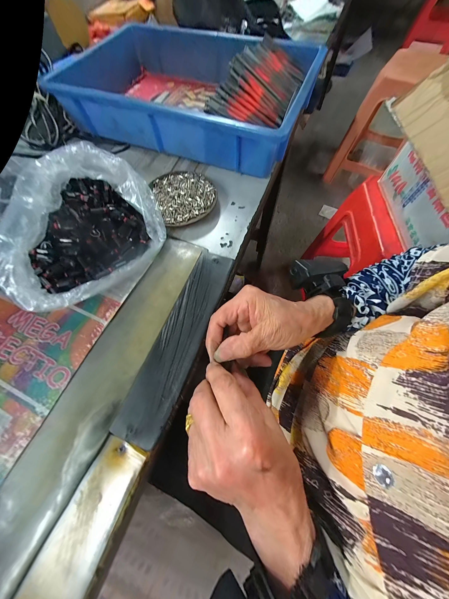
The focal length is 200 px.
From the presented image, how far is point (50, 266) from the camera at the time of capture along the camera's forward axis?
25.7 centimetres

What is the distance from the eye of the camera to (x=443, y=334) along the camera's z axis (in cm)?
15.4

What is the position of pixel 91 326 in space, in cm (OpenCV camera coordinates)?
(-16.3, 3.3, 24.5)

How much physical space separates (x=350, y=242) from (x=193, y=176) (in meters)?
0.485

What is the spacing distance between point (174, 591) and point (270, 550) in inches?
11.55

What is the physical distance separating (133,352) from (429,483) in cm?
26.3

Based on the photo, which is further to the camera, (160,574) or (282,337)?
(160,574)

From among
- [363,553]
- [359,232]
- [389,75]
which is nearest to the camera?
[363,553]

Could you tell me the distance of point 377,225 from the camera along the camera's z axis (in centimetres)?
47.4

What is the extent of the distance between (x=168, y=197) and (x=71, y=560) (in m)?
0.395

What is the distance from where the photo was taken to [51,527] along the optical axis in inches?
6.77

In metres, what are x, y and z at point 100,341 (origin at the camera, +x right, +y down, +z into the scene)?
(-0.146, 0.049, 0.236)

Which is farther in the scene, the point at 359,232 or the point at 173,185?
the point at 359,232

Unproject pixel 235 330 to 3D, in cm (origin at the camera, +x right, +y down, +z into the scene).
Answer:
(1.1, 3.3, 21.3)

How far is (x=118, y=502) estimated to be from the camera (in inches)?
6.89

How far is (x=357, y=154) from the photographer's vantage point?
156.3cm

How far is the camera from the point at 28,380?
22.2 cm

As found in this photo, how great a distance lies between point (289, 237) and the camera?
1111 millimetres

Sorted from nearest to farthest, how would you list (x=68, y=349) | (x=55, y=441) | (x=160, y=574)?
(x=55, y=441) → (x=68, y=349) → (x=160, y=574)

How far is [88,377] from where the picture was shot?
0.222m

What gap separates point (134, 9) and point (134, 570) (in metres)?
1.170

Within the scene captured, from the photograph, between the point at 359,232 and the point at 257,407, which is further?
the point at 359,232

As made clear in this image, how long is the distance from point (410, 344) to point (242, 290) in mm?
146
